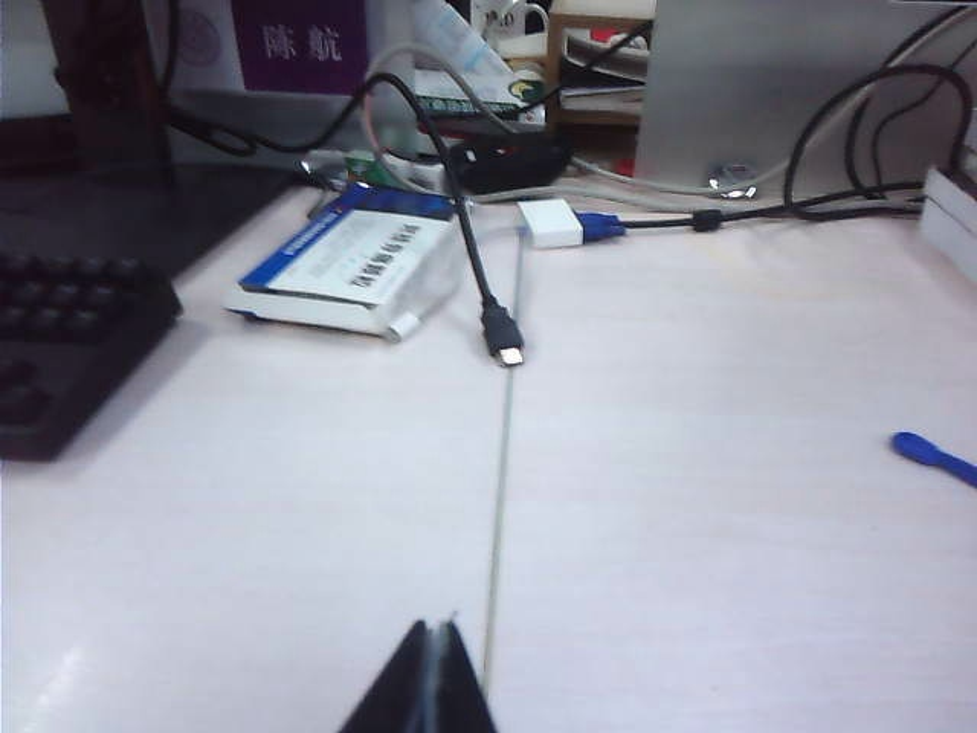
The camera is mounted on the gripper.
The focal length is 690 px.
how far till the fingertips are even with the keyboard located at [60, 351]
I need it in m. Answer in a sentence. The fingertips would draw level with the keyboard located at [60, 351] after a forward move of 0.242 meters.
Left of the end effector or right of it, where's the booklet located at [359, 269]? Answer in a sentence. With the gripper as reference, the booklet located at [359, 269] sits to the left.
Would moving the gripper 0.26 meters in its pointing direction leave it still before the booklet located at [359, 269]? yes
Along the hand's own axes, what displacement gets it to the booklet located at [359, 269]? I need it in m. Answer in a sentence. Move the gripper 0.085 meters left, 0.079 meters down and 0.352 meters forward.
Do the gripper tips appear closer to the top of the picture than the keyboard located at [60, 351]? No.
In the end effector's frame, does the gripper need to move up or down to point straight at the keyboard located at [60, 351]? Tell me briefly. It's down.
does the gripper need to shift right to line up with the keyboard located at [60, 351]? no
